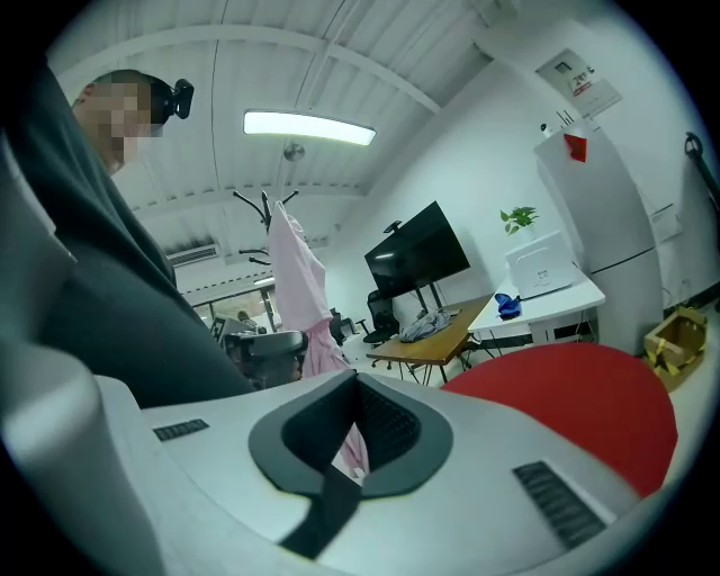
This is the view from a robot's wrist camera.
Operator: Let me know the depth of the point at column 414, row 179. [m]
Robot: 1.89 m
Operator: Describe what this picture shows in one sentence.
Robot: A tilted fisheye view of a white-walled room shows a person in dark clothing on the left, a pink garment on a coat rack, a large black screen, tables, a refrigerator and a round red surface.
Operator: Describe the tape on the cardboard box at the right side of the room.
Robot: Yellow and black markings
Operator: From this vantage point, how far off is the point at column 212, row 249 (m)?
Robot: 2.25 m
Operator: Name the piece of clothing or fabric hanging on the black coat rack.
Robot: A pink garment
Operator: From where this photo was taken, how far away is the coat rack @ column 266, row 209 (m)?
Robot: 0.71 m
